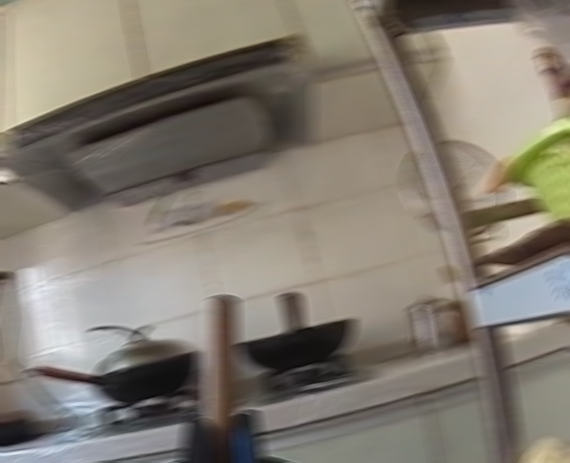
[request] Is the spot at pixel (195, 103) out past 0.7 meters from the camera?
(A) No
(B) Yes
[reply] (B)
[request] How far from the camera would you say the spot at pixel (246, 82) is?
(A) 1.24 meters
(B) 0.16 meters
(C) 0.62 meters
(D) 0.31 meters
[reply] (A)
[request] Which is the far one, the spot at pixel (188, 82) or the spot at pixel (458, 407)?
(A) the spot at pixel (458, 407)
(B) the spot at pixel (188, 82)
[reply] (B)
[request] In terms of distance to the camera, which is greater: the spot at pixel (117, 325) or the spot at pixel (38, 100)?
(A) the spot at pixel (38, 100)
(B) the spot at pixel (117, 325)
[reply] (B)
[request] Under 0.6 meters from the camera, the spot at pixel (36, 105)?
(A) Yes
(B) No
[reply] (B)
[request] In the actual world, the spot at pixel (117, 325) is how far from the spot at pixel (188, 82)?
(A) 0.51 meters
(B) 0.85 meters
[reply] (B)
